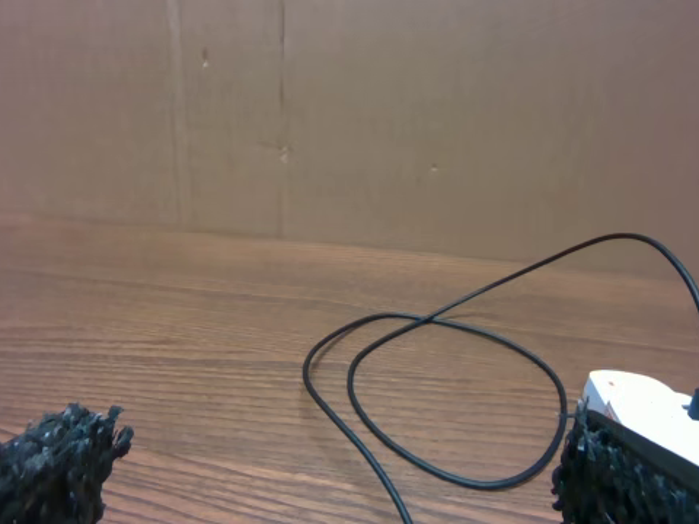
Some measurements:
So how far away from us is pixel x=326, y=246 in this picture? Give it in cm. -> 62.4cm.
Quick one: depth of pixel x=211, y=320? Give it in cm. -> 45.5cm.
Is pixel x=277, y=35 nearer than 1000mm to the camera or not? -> Yes.
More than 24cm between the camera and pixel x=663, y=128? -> Yes.
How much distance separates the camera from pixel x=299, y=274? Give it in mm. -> 551mm.
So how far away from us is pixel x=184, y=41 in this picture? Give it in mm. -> 560mm.
